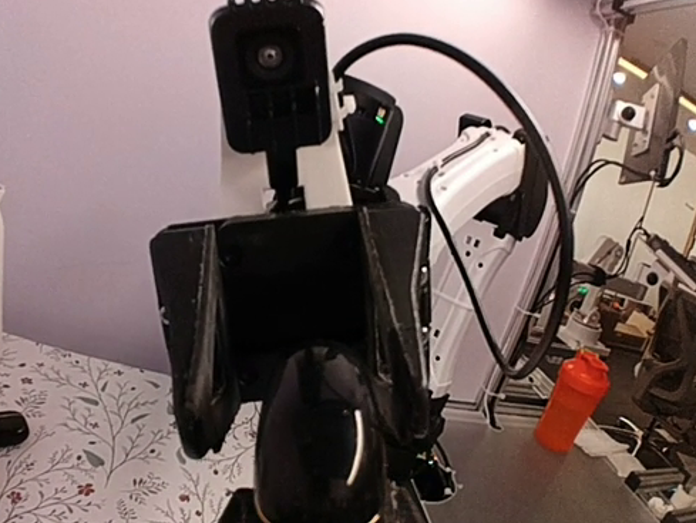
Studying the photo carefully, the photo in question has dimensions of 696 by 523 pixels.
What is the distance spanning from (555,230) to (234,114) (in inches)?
27.54

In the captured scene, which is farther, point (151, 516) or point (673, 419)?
point (673, 419)

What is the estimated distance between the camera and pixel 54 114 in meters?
0.58

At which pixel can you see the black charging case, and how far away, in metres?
(6, 429), 0.408 metres

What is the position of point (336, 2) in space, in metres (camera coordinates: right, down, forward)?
(-0.012, -0.356, 0.604)

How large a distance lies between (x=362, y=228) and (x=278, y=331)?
1.98 inches

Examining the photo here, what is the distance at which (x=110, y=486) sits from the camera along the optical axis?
0.42 meters

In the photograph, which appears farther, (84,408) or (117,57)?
(117,57)

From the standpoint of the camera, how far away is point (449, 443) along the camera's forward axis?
0.69 m

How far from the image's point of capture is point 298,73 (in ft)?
0.48

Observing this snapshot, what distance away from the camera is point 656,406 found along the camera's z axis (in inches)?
87.59

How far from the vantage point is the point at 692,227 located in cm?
386.4

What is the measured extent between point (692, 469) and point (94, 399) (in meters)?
1.03

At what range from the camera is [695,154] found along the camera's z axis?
367.1 centimetres

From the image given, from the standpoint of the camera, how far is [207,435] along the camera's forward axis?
0.319 ft

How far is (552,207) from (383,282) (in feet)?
2.29

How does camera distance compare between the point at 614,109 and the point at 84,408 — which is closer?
the point at 84,408

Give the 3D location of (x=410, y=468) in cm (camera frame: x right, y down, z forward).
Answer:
(7.9, 25.1, 55.5)
